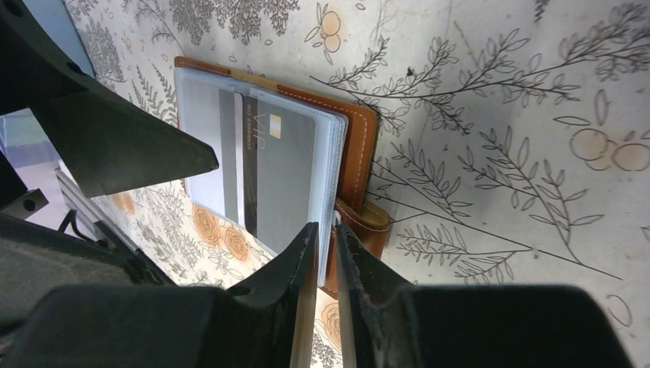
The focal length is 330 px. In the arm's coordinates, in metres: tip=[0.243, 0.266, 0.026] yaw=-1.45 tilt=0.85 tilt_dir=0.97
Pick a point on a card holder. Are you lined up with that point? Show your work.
Card holder: at (364, 216)
Going straight down, the gripper lands at: (354, 213)
Gap right in the image ≈ 0.010 m
Gap up in the image ≈ 0.004 m
Image right, in the arm's axes = (cos(yaw), sin(yaw)) = (cos(-1.45), sin(-1.45)) = (0.121, -0.993)
Image up, in the arm's axes = (-sin(yaw), cos(yaw)) = (0.993, 0.121)
Move = gap right × image right + gap up × image up = 0.010 × (0.121, -0.993) + 0.004 × (0.993, 0.121) = (0.005, -0.009) m
New position = tip + move = (0.243, 0.266) + (0.005, -0.009) = (0.248, 0.257) m
Distance to move = √(0.005² + (-0.009)²) = 0.010 m
Lined up (within 0.02 m)? 0.010 < 0.02, so yes
